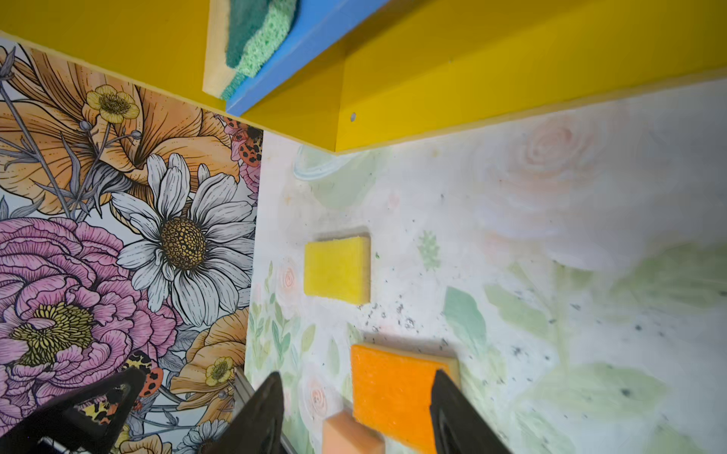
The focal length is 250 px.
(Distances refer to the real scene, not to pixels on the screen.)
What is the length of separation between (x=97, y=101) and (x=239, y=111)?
400 mm

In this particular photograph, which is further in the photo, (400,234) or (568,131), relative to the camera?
(400,234)

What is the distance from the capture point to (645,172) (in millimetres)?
136

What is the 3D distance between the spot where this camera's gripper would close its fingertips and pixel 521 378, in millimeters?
143

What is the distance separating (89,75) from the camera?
429 mm

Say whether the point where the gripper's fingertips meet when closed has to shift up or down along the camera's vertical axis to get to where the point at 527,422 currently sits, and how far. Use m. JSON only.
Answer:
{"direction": "down", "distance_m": 0.062}

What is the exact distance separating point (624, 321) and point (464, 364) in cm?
10.2

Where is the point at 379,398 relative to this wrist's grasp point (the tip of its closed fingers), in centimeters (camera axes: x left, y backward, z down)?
(-2.3, -14.7, 9.0)

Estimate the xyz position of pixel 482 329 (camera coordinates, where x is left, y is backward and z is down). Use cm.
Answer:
(-9.6, -19.3, 6.3)

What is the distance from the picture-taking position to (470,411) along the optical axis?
69mm

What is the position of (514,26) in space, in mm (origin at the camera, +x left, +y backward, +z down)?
(-110, -177, -140)

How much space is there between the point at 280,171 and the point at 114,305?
0.383 m

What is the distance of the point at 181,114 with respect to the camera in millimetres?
514

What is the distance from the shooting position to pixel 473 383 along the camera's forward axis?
196 millimetres

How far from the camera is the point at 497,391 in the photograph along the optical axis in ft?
0.602

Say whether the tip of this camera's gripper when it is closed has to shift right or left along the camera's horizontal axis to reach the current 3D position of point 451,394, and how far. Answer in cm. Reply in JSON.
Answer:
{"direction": "right", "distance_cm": 2.9}

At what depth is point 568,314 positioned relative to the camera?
15.7 cm

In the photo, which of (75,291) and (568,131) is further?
(75,291)

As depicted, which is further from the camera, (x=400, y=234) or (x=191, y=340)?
(x=191, y=340)

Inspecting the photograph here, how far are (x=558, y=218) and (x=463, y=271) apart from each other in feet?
0.235

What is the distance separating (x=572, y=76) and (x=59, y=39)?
1.116ft

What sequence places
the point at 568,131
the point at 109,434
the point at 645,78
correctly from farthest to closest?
1. the point at 109,434
2. the point at 568,131
3. the point at 645,78

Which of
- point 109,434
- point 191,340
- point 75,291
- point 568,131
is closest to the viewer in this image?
point 568,131

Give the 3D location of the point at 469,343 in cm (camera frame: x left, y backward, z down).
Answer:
(-8.9, -20.0, 7.6)

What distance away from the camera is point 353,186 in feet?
1.046

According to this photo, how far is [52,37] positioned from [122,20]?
0.045 meters

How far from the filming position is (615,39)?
139 millimetres
